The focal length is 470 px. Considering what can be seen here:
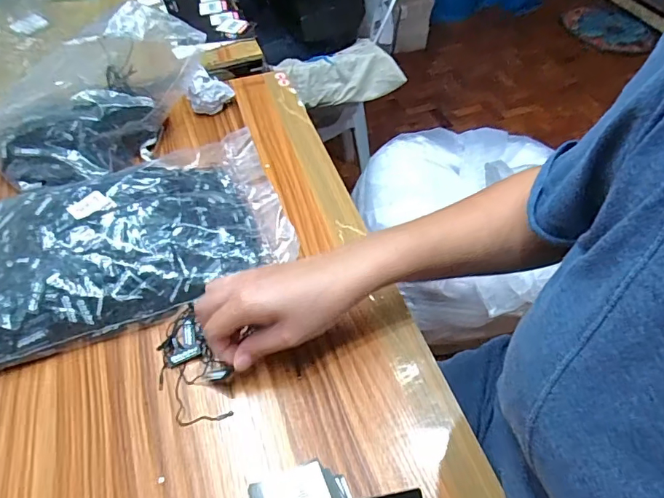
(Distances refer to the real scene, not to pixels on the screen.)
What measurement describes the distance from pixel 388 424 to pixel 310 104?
2.802 feet

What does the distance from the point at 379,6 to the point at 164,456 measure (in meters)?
1.532

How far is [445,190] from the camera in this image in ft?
3.593

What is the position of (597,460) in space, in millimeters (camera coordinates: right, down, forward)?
(117, 94, 209)

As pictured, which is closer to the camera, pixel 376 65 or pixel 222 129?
pixel 222 129

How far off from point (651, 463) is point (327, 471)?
0.658 ft

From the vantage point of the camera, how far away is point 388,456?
342mm

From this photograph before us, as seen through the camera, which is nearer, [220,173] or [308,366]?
[308,366]

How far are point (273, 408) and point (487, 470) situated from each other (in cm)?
16.3

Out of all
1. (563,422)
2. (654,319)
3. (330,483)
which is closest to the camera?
(654,319)

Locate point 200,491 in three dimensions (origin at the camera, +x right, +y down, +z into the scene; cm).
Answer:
(-9.2, 16.9, 32.5)

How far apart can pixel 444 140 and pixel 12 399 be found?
101.3 cm

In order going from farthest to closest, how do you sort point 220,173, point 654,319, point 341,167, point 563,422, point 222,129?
point 341,167, point 222,129, point 220,173, point 563,422, point 654,319

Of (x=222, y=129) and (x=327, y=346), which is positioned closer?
(x=327, y=346)

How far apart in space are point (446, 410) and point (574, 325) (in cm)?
16.4

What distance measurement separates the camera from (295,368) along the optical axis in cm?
38.4

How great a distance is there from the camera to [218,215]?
449 millimetres

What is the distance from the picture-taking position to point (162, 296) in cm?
40.2

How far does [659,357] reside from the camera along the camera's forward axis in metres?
0.194

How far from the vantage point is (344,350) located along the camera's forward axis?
391 millimetres

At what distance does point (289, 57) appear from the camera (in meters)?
1.098

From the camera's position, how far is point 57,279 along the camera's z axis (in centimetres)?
37.8

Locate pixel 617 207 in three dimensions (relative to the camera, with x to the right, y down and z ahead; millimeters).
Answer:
(139, -20, 231)
